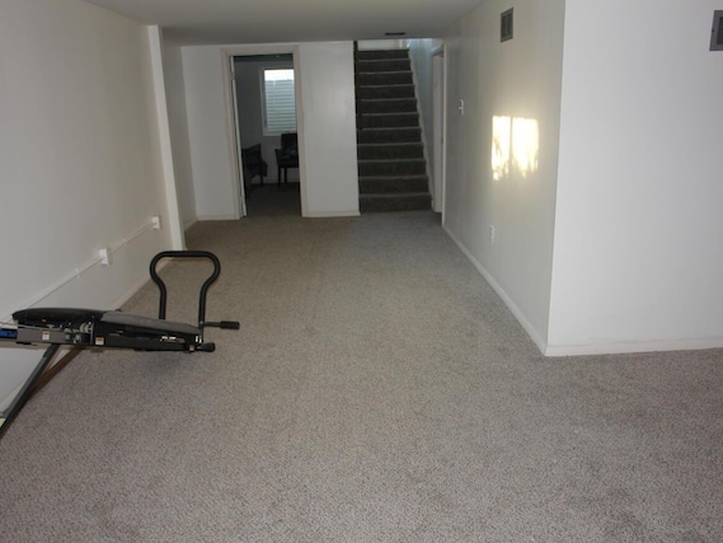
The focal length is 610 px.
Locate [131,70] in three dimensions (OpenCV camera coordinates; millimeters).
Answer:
(-1861, -1625, 4936)

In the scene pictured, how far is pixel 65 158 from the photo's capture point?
12.0 ft

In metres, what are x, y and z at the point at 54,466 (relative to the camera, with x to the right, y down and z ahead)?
(-1.26, 0.79, 2.49)

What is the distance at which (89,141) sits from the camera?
13.2ft

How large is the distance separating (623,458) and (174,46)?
659cm

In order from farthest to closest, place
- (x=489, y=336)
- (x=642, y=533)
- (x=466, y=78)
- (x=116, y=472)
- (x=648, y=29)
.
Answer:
(x=466, y=78)
(x=489, y=336)
(x=648, y=29)
(x=116, y=472)
(x=642, y=533)

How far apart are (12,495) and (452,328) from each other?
252 centimetres

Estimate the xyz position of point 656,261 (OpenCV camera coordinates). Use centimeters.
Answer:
(159, -5, 330)

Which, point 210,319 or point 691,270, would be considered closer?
point 691,270

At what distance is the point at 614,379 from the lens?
311cm

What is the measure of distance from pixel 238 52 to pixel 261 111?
11.3ft

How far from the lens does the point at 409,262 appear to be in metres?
5.51

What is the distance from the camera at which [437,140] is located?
288 inches

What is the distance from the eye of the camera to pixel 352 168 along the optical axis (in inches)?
302

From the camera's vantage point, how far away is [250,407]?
2938 millimetres

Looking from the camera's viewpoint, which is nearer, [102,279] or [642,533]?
[642,533]

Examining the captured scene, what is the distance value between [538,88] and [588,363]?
1541 millimetres

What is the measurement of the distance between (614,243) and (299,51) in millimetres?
5165

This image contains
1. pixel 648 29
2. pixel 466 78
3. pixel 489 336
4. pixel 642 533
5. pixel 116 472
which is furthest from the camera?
pixel 466 78

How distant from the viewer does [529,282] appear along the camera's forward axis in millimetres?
3765

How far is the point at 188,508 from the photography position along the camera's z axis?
87.0 inches

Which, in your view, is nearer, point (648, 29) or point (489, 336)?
point (648, 29)

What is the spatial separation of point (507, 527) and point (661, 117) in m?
2.18
